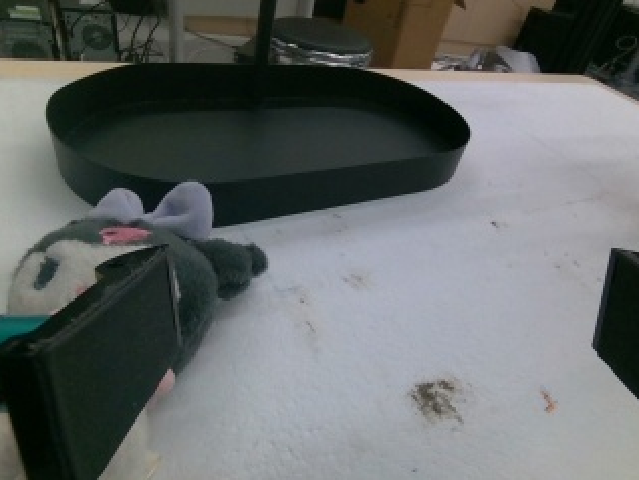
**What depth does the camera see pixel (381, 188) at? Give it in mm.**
293 mm.

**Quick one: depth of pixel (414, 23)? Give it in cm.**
198.7 cm.

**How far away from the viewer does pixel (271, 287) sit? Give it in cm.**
22.1 cm.

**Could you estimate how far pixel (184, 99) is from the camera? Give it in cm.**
34.5 cm.

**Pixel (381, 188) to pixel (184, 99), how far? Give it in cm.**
17.2 cm.

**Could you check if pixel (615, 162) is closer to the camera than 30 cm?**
No.

